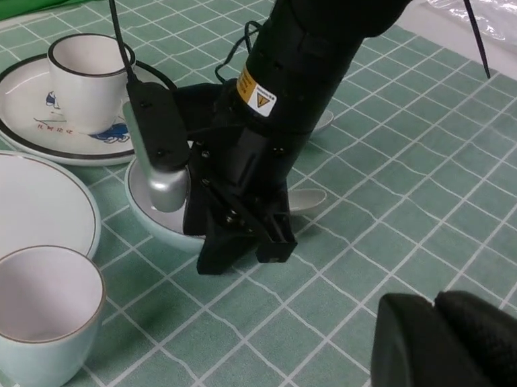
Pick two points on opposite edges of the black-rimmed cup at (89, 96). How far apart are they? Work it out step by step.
True size ≈ 9.4 cm
Opposite edges: (83, 33), (94, 134)
Size in pixels = sqrt((94 - 83)^2 + (134 - 33)^2) = 102 px
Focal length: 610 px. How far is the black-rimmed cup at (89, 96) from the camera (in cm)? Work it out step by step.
Depth = focal length * true size / size in pixels = 610 * 9.4 / 102 = 56.2 cm
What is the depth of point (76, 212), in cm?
48.8
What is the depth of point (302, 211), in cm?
52.3
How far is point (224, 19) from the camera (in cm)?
81.8
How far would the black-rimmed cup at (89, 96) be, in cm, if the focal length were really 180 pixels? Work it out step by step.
Depth = focal length * true size / size in pixels = 180 * 9.4 / 102 = 16.6 cm
